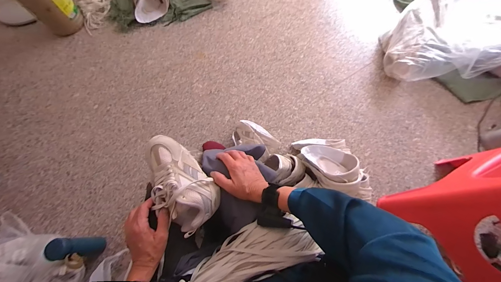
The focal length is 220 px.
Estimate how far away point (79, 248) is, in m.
0.774
